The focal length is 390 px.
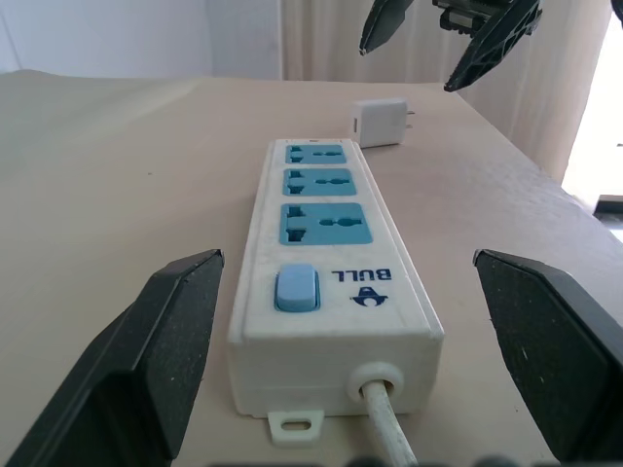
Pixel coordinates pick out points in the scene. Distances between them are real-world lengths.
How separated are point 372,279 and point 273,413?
0.164ft

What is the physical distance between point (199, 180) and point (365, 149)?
14.2cm

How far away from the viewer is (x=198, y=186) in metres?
0.26

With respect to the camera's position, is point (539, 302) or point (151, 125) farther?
point (151, 125)

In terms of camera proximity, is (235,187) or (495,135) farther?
(495,135)

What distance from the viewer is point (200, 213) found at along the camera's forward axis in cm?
22.7

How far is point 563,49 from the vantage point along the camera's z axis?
1.02 metres

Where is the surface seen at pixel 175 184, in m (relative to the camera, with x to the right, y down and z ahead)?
(-0.094, -0.035, 0.264)

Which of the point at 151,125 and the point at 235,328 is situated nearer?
the point at 235,328

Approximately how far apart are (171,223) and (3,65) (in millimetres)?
664

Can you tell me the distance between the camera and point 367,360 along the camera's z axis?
103mm

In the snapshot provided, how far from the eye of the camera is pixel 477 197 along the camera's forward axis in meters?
0.25

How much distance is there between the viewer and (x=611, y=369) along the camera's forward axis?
5.7 centimetres

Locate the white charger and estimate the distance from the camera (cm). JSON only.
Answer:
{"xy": [380, 123], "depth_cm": 32.9}

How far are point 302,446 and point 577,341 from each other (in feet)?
0.26

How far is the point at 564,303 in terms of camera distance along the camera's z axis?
0.223 feet

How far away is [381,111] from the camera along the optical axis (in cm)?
32.5

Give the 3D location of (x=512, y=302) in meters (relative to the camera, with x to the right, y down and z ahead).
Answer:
(0.044, 0.015, 0.084)
